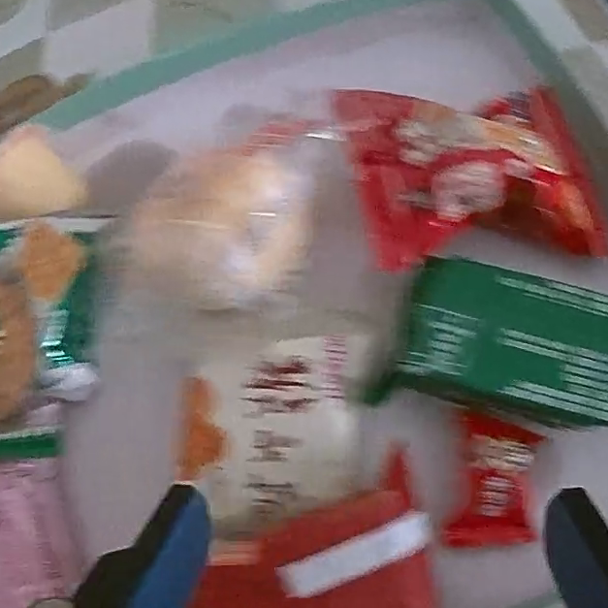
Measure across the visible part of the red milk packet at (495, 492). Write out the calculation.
True size ≈ 3.9 cm
Opposite edges: (487, 546), (506, 421)
Apparent size = √((506 - 487)² + (546 - 421)²) = 126 px
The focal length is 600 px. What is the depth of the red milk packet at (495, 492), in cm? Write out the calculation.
Distance = focal length × true size / apparent size = 600 × 3.9 / 126 = 18.6 cm
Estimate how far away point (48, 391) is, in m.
0.181
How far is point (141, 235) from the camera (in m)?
0.174
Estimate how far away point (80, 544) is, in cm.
18.4
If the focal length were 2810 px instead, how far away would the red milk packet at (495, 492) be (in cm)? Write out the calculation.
Distance = focal length × true size / apparent size = 2810 × 3.9 / 126 = 87.0 cm
